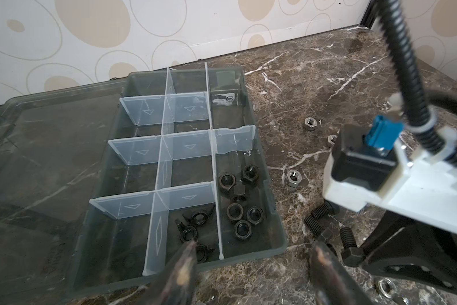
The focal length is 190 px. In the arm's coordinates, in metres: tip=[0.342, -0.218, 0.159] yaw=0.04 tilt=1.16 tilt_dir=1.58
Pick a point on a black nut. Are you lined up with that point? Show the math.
Black nut: at (242, 227)
Where the gripper would land if it went straight down: (245, 285)
Gap right in the picture ≈ -0.004 m
Gap up in the picture ≈ 0.054 m
Picture right, in the arm's axes = (cos(yaw), sin(yaw)) = (cos(0.04), sin(0.04)) = (0.999, 0.040)
Picture up, in the arm's axes = (-sin(yaw), cos(yaw)) = (-0.040, 0.999)
Move = gap right * picture right + gap up * picture up = -0.004 * (0.999, 0.040) + 0.054 * (-0.040, 0.999) = (-0.006, 0.054) m
New position = tip + move = (0.342, -0.218) + (-0.006, 0.054) = (0.336, -0.164) m
Length of the move = sqrt((-0.006)^2 + 0.054^2) = 0.054 m
Lined up (within 0.02 m)? 0.054 >= 0.02, so no
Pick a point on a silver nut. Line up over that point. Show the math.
Silver nut: at (309, 124)
Where the gripper would land if it went straight down: (245, 285)
Gap right in the picture ≈ 0.114 m
Gap up in the picture ≈ 0.228 m
Picture right, in the arm's axes = (cos(yaw), sin(yaw)) = (cos(0.04), sin(0.04)) = (0.999, 0.040)
Picture up, in the arm's axes = (-sin(yaw), cos(yaw)) = (-0.040, 0.999)
Move = gap right * picture right + gap up * picture up = 0.114 * (0.999, 0.040) + 0.228 * (-0.040, 0.999) = (0.105, 0.232) m
New position = tip + move = (0.342, -0.218) + (0.105, 0.232) = (0.447, 0.014) m
Length of the move = sqrt(0.105^2 + 0.232^2) = 0.255 m
Lined up before the move (within 0.02 m)? 0.255 >= 0.02, so no
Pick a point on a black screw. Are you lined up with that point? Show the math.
Black screw: at (313, 226)
Where the gripper would land if it went straight down: (245, 285)
Gap right in the picture ≈ 0.084 m
Gap up in the picture ≈ 0.056 m
Picture right, in the arm's axes = (cos(yaw), sin(yaw)) = (cos(0.04), sin(0.04)) = (0.999, 0.040)
Picture up, in the arm's axes = (-sin(yaw), cos(yaw)) = (-0.040, 0.999)
Move = gap right * picture right + gap up * picture up = 0.084 * (0.999, 0.040) + 0.056 * (-0.040, 0.999) = (0.082, 0.059) m
New position = tip + move = (0.342, -0.218) + (0.082, 0.059) = (0.424, -0.159) m
Length of the move = sqrt(0.082^2 + 0.059^2) = 0.101 m
Lined up (within 0.02 m)? 0.101 >= 0.02, so no
